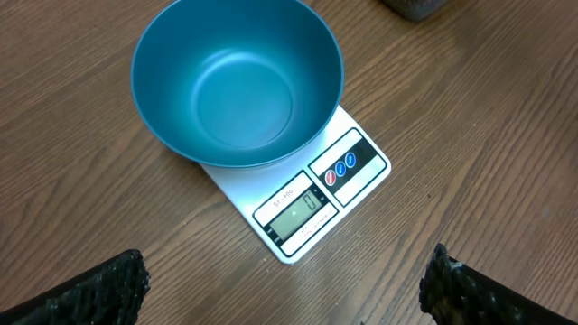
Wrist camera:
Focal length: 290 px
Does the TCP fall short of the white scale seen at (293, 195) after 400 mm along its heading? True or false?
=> false
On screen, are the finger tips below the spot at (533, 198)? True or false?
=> true
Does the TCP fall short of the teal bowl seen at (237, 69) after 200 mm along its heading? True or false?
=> true
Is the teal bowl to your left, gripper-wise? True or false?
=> true
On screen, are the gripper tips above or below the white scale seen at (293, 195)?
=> below
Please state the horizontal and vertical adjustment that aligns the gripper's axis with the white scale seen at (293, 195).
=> 4 mm to the right and 82 mm down
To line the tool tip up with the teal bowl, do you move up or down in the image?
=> up
